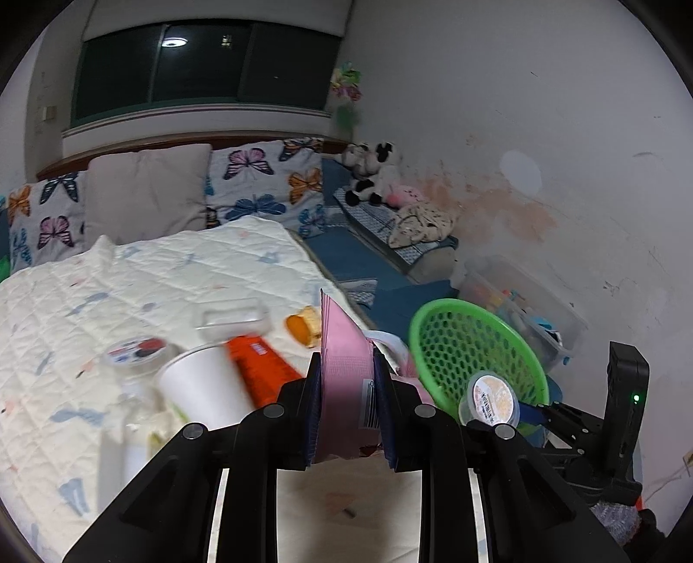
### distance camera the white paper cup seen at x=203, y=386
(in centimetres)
17 centimetres.

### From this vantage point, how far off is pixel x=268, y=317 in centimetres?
34 centimetres.

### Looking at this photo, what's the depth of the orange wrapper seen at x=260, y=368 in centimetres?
26 centimetres.

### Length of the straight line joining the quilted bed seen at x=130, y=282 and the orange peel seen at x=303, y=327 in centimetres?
30 centimetres.

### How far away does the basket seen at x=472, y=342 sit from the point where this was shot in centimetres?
48 centimetres.

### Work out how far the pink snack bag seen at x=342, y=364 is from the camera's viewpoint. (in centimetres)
12 centimetres.

